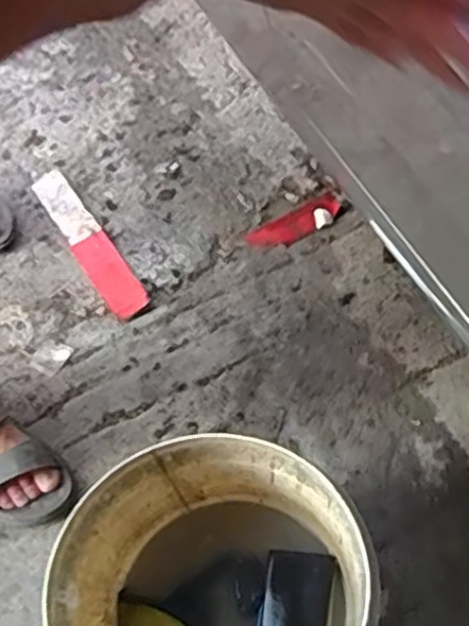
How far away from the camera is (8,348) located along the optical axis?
1002 millimetres

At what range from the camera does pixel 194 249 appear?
3.478 feet

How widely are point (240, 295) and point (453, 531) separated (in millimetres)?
438

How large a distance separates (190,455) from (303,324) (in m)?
0.391

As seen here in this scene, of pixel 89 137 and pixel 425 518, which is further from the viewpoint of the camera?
pixel 89 137

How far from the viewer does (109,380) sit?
0.955 metres

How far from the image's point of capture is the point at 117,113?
122.6cm

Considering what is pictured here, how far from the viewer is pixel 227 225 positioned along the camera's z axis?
1.073 meters

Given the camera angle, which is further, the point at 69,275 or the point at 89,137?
the point at 89,137

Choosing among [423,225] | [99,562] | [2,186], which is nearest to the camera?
[423,225]

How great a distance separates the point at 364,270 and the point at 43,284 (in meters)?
0.444

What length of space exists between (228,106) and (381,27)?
89.1cm

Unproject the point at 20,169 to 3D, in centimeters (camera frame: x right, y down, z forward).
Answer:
(-31.4, -20.4, 118.5)

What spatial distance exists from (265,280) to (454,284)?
0.532 m

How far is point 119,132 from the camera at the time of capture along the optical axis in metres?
1.203

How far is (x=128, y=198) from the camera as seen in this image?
112.1 centimetres

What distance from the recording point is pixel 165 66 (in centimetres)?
127.4

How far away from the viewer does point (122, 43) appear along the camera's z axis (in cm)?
131.2

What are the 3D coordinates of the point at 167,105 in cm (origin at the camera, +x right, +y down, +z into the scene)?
(-9.7, -31.5, 122.4)

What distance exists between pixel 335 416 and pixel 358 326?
0.142m

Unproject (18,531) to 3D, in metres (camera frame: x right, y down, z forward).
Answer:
(-0.253, 0.259, 0.846)

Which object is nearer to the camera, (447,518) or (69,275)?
(447,518)

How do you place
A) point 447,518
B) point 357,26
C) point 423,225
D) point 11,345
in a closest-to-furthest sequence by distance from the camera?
point 357,26
point 423,225
point 447,518
point 11,345
